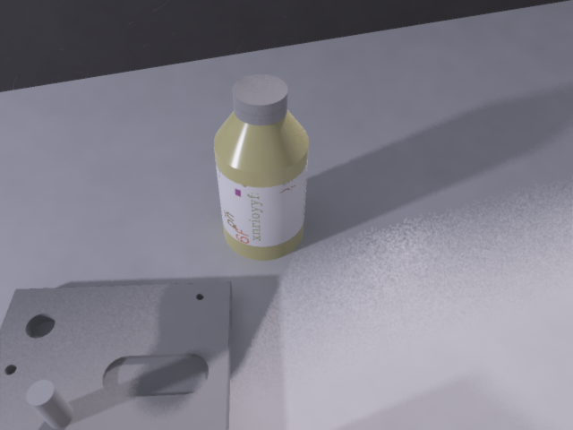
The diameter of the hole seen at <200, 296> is 0.5 cm.
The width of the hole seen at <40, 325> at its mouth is 1.6 cm.
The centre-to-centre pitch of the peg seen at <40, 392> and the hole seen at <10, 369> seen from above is 4.2 cm.
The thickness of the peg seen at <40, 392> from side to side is 1.2 cm.
